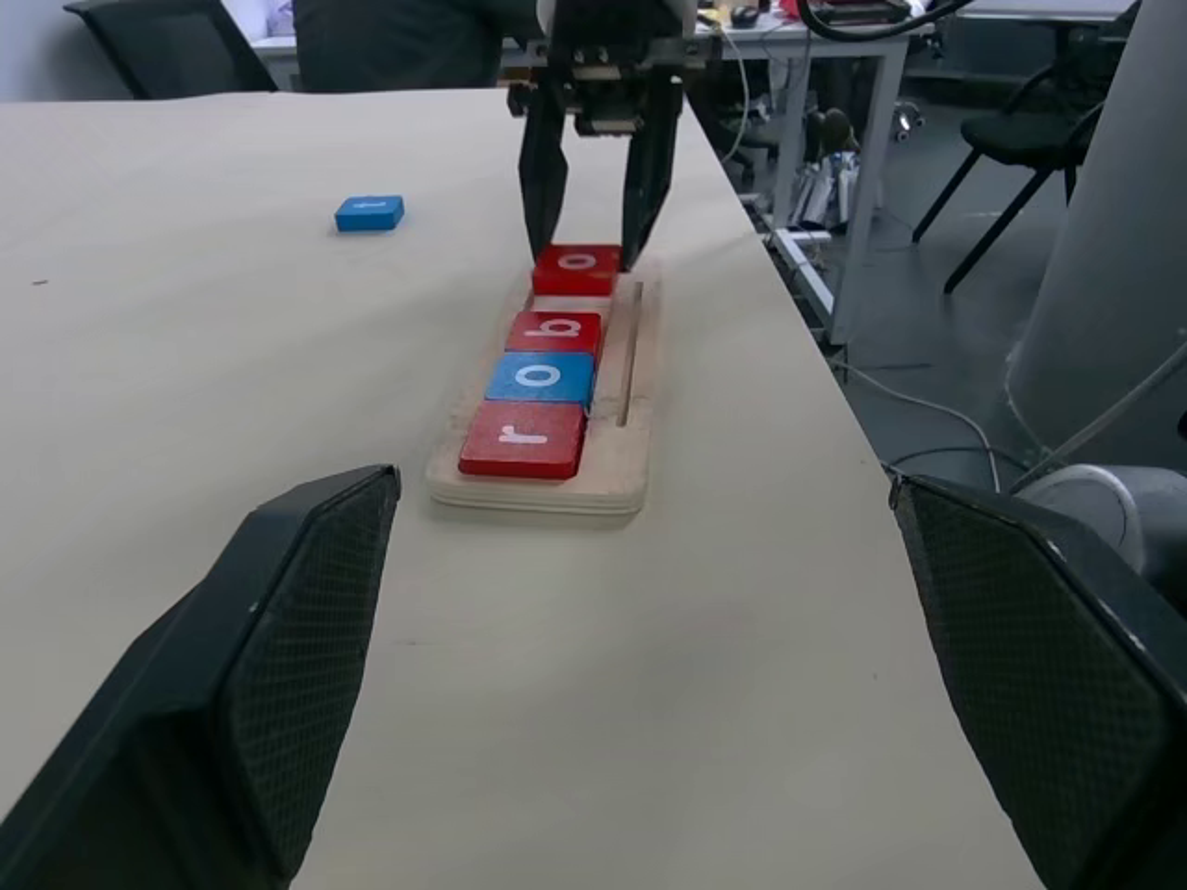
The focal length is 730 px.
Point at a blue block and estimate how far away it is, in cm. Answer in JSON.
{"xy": [525, 375], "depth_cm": 22.6}
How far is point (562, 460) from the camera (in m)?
0.189
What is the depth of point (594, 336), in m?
0.246
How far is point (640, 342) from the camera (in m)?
0.250
